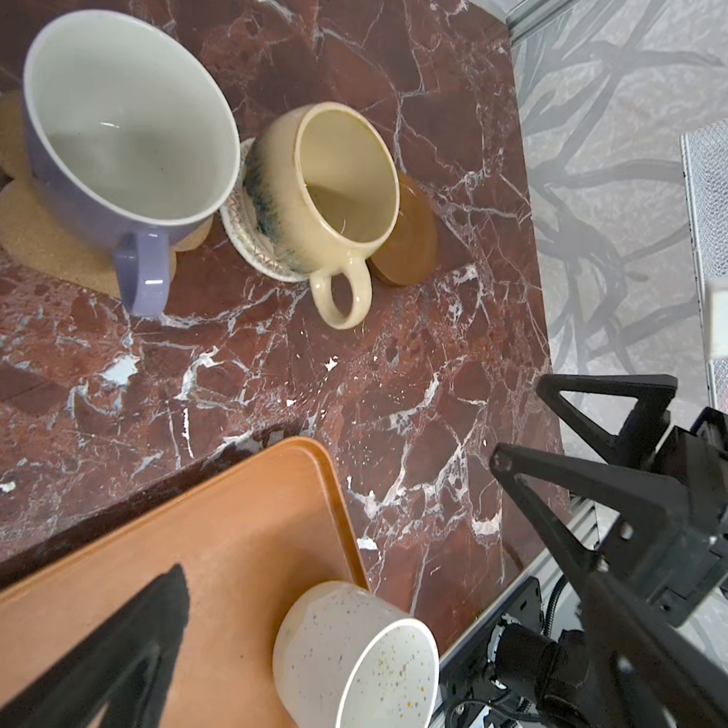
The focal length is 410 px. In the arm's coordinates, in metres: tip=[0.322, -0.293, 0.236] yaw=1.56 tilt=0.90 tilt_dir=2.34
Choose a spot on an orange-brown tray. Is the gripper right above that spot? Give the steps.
Orange-brown tray: pixel (258, 534)
Going straight down, the gripper lands at: (142, 482)
Gap right in the picture: about 0.077 m
Gap up in the picture: about -0.044 m
Picture right, in the arm's axes = (cos(yaw), sin(yaw)) = (cos(1.56), sin(1.56)) = (0.011, 1.000)
Picture up, in the arm's axes = (-sin(yaw), cos(yaw)) = (-1.000, 0.011)
Move = gap right * picture right + gap up * picture up = 0.077 * (0.011, 1.000) + (-0.044) * (-1.000, 0.011) = (0.045, 0.077) m
Goal = tip + move = (0.322, -0.293) + (0.045, 0.077) = (0.367, -0.216) m
Distance to move = sqrt(0.045^2 + 0.077^2) = 0.089 m
Lined up (within 0.02 m)? 0.089 >= 0.02, so no
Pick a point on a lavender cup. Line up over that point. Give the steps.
Lavender cup: pixel (132, 138)
Going straight down, the gripper lands at: (142, 482)
Gap right in the picture: about -0.021 m
Gap up in the picture: about 0.199 m
Picture right, in the arm's axes = (cos(yaw), sin(yaw)) = (cos(1.56), sin(1.56)) = (0.011, 1.000)
Picture up, in the arm's axes = (-sin(yaw), cos(yaw)) = (-1.000, 0.011)
Move = gap right * picture right + gap up * picture up = -0.021 * (0.011, 1.000) + 0.199 * (-1.000, 0.011) = (-0.199, -0.019) m
Goal = tip + move = (0.322, -0.293) + (-0.199, -0.019) = (0.123, -0.312) m
Distance to move = sqrt((-0.199)^2 + (-0.019)^2) = 0.200 m
Already lined up (within 0.02 m)? 0.200 >= 0.02, so no
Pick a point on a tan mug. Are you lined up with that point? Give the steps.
Tan mug: pixel (355, 195)
Going straight down, the gripper lands at: (142, 482)
Gap right in the picture: about 0.120 m
Gap up in the picture: about 0.195 m
Picture right, in the arm's axes = (cos(yaw), sin(yaw)) = (cos(1.56), sin(1.56)) = (0.011, 1.000)
Picture up, in the arm's axes = (-sin(yaw), cos(yaw)) = (-1.000, 0.011)
Move = gap right * picture right + gap up * picture up = 0.120 * (0.011, 1.000) + 0.195 * (-1.000, 0.011) = (-0.194, 0.122) m
Goal = tip + move = (0.322, -0.293) + (-0.194, 0.122) = (0.128, -0.171) m
Distance to move = sqrt((-0.194)^2 + 0.122^2) = 0.229 m
Lined up (within 0.02 m)? 0.229 >= 0.02, so no
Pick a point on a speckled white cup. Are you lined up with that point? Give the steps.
Speckled white cup: pixel (355, 656)
Going straight down, the gripper lands at: (142, 482)
Gap right in the picture: about 0.098 m
Gap up in the picture: about -0.096 m
Picture right, in the arm's axes = (cos(yaw), sin(yaw)) = (cos(1.56), sin(1.56)) = (0.011, 1.000)
Picture up, in the arm's axes = (-sin(yaw), cos(yaw)) = (-1.000, 0.011)
Move = gap right * picture right + gap up * picture up = 0.098 * (0.011, 1.000) + (-0.096) * (-1.000, 0.011) = (0.097, 0.097) m
Goal = tip + move = (0.322, -0.293) + (0.097, 0.097) = (0.419, -0.196) m
Distance to move = sqrt(0.097^2 + 0.097^2) = 0.137 m
Lined up (within 0.02 m)? 0.137 >= 0.02, so no
